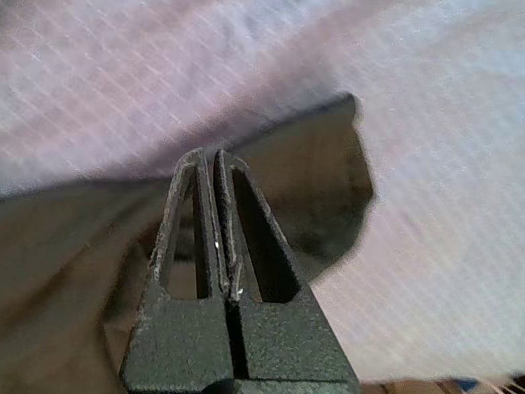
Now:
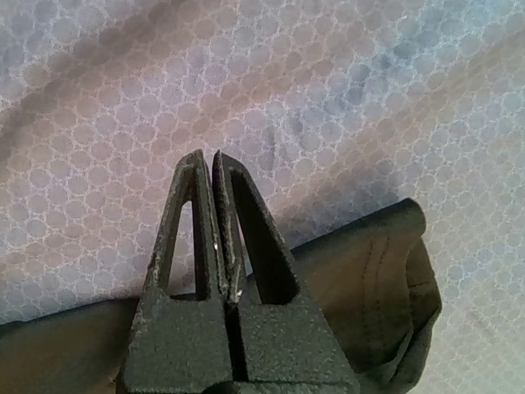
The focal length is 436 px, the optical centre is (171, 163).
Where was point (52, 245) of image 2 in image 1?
[34, 125]
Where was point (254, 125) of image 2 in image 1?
[211, 20]
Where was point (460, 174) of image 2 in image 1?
[390, 80]
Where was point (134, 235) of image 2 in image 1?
[109, 121]
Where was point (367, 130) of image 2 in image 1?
[309, 27]
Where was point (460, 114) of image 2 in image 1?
[388, 22]
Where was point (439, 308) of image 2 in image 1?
[371, 198]
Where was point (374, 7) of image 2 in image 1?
out of view
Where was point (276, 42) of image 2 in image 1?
out of view
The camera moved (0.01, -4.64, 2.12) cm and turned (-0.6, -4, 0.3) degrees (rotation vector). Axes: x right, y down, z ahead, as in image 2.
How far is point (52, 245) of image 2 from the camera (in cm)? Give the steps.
Match in image 1: (34, 125)
Lens distortion: small
Corrected for the turn = (34, 125) rotated by (0.6, 4, -0.3) degrees = (66, 122)
Parallax in y = 122 - 245 = -123 px
Pixels from centre = 122 - 163 = -41 px
Depth = (focal length · move down - pixels from centre · move ahead) / parallax = (436 · (-4.64) - (-41) · 2.12) / (-123) = (-2023.04 - (-86.92)) / (-123) = -1936.12 / (-123) = 15.7 cm
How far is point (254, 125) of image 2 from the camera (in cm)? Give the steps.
Match in image 1: (211, 20)
Lens distortion: small
Corrected for the turn = (211, 20) rotated by (0.6, 4, -0.3) degrees = (241, 13)
Parallax in y = 13 - 125 = -112 px
Pixels from centre = 13 - 163 = -150 px
Depth = (focal length · move down - pixels from centre · move ahead) / parallax = (436 · (-4.64) - (-150) · 2.12) / (-112) = (-2023.04 - (-318)) / (-112) = -1705.04 / (-112) = 15.2 cm
